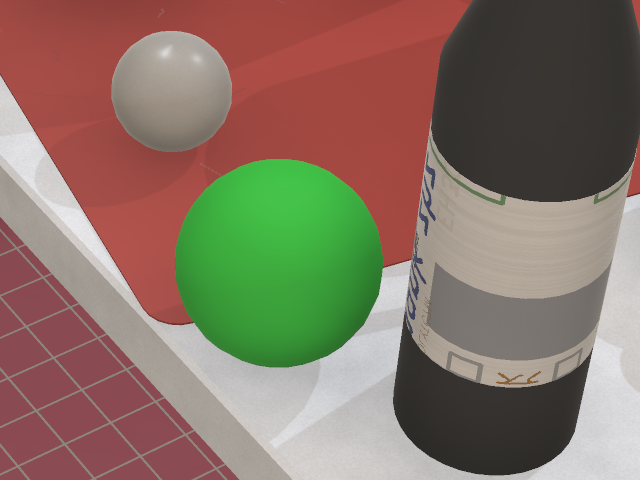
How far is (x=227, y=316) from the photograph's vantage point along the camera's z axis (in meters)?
0.720

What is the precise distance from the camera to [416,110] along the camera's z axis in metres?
0.861

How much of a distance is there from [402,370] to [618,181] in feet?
0.354

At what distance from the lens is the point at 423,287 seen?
70.0cm

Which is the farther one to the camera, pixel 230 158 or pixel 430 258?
pixel 230 158

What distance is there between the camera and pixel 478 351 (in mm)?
696

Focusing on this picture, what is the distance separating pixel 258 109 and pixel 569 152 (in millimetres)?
233

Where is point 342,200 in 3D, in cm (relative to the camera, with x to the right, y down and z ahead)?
(0.7, -1.2, 72.7)

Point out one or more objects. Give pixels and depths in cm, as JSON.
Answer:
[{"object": "ball", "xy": [278, 263], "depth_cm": 71.2}]

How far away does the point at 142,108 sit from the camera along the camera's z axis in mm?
806

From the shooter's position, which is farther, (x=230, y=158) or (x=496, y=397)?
(x=230, y=158)

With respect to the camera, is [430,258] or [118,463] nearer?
[430,258]

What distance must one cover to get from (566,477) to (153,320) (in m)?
0.146

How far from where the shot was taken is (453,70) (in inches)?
25.57

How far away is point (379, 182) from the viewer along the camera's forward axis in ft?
2.721

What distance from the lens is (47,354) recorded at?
1707 millimetres

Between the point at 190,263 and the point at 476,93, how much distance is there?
0.128 metres

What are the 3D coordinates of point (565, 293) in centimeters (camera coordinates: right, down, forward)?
(7.2, 1.6, 68.1)
